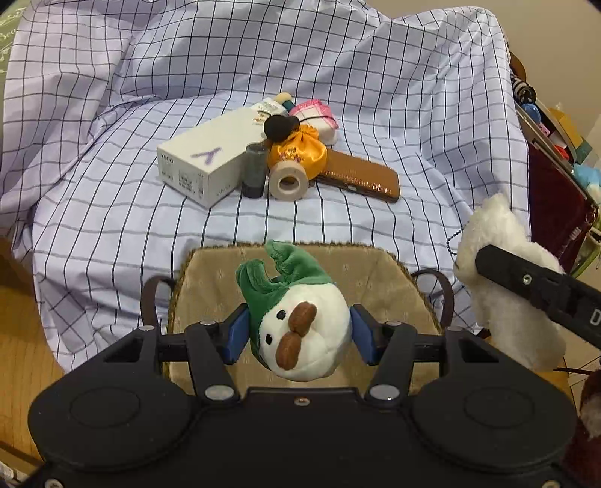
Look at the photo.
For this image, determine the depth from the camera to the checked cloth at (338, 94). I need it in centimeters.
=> 53.9 centimeters, roughly.
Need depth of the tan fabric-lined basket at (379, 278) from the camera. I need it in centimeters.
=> 32.6 centimeters, roughly.
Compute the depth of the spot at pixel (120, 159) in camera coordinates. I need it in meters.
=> Estimated at 0.345 meters.
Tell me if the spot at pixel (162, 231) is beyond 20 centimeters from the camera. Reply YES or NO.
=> YES
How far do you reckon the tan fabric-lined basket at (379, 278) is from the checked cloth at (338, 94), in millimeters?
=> I get 422 millimeters.
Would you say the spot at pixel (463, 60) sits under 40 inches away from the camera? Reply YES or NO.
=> YES
